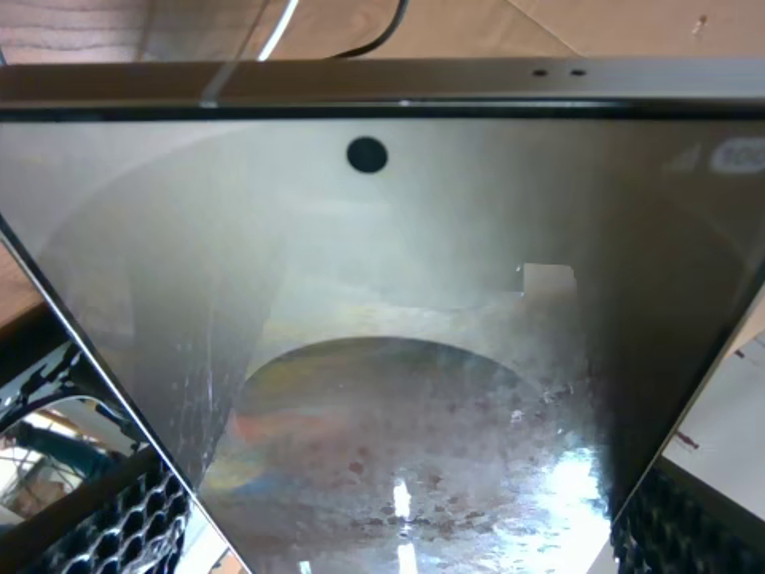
> Distance of the phone located at (400,270) from the gripper fingertips, in centimetres?
around 5.1 cm
